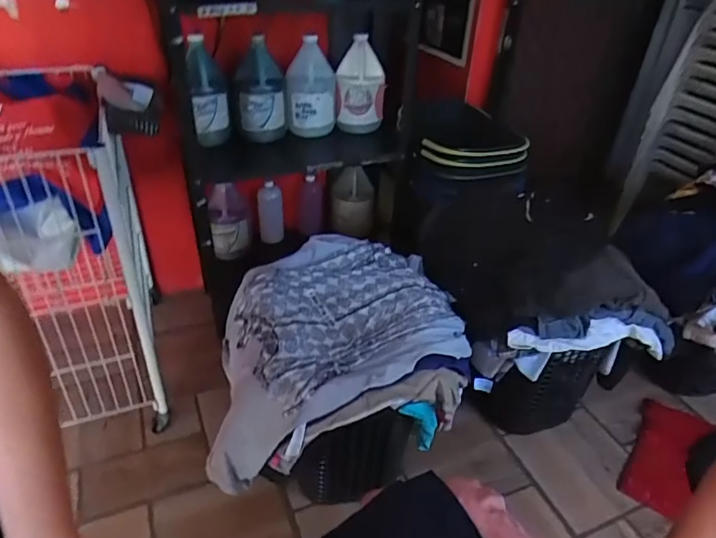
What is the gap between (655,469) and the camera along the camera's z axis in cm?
132.1

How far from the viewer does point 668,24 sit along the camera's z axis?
81.84 inches

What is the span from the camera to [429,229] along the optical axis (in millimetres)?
1479

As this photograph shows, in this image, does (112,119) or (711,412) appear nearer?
(112,119)

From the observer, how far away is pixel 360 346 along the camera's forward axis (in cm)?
102.5

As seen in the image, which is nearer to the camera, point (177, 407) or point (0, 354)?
point (0, 354)

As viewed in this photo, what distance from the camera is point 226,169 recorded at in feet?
4.954

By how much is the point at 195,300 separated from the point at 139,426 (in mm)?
569

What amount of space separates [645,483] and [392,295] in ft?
2.686

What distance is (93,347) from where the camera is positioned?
117.9cm

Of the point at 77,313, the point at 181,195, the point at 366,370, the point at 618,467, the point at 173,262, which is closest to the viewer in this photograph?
the point at 366,370

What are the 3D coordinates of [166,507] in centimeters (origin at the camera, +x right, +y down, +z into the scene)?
(-44.6, 55.4, 119.3)

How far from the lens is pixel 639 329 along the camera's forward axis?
1.148m

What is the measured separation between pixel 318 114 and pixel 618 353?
1.038 m

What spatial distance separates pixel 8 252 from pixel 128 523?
646 millimetres

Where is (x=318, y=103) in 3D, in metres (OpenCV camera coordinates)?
(-0.113, -0.469, 1.457)

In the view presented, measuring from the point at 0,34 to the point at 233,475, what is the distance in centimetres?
120.1

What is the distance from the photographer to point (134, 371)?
1.263m

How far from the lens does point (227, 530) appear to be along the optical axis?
117.5 cm

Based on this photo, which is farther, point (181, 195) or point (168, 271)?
point (168, 271)

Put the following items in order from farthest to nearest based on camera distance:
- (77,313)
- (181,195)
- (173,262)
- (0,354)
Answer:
1. (173,262)
2. (181,195)
3. (77,313)
4. (0,354)

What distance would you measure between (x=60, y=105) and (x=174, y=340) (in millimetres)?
741

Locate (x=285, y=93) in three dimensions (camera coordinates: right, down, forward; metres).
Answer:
(-0.204, -0.494, 1.448)
